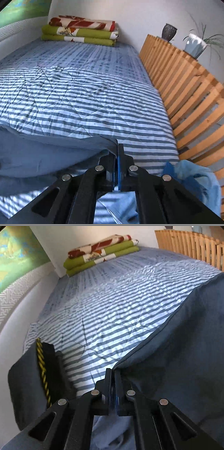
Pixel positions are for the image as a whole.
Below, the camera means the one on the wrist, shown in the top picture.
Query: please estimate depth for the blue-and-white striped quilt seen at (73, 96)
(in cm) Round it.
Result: Looks like 36 cm.
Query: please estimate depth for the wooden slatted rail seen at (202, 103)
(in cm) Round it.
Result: Looks like 25 cm.
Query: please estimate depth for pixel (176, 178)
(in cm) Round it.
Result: Looks like 22 cm.
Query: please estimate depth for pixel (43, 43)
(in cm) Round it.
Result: Looks like 76 cm.
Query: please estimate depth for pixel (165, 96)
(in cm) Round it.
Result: Looks like 46 cm.
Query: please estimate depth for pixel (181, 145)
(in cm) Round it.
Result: Looks like 31 cm.
